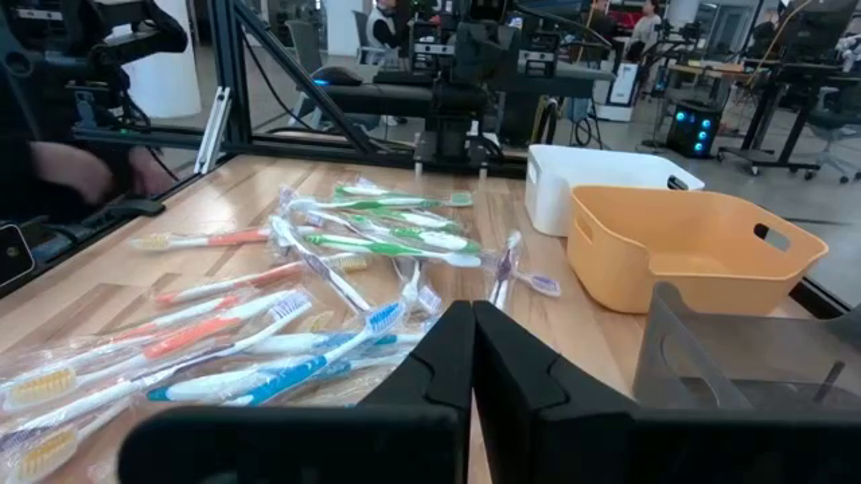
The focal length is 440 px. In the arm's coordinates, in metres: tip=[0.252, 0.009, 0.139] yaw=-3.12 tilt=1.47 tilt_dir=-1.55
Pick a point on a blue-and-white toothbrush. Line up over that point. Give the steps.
Blue-and-white toothbrush: at (386, 316)
Going straight down, the gripper lands: below the picture
Error right in the picture ≈ -0.033 m
Error up in the picture ≈ 0.155 m
Picture right, in the arm's axes = (cos(yaw), sin(yaw)) = (cos(-3.12), sin(-3.12)) = (-1.000, -0.022)
Picture up, in the arm's axes = (-sin(yaw), cos(yaw)) = (0.022, -1.000)
Move = error right × picture right + error up × picture up = -0.033 × (-1.000, -0.022) + 0.155 × (0.022, -1.000) = (0.036, -0.154) m
New position = tip + move = (0.252, 0.009) + (0.036, -0.154) = (0.288, -0.145) m
Length of the move = √(0.036² + (-0.154)²) = 0.158 m
Lined up already (within 0.02 m)? 0.158 ≥ 0.02, so no
